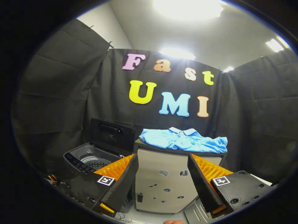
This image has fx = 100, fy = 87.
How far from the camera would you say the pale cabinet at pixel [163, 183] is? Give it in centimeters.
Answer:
35.2 centimetres
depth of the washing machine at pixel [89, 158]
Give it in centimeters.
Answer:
57.7 centimetres
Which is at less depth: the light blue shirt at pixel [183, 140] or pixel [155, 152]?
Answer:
pixel [155, 152]
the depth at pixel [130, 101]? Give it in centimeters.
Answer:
121.0 centimetres
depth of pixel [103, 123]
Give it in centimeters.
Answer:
64.3 centimetres
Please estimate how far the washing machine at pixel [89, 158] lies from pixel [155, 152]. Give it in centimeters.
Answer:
57.0 centimetres
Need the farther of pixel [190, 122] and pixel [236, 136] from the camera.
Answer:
pixel [190, 122]
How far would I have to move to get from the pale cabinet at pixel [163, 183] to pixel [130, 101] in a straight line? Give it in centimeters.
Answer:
103.9 centimetres
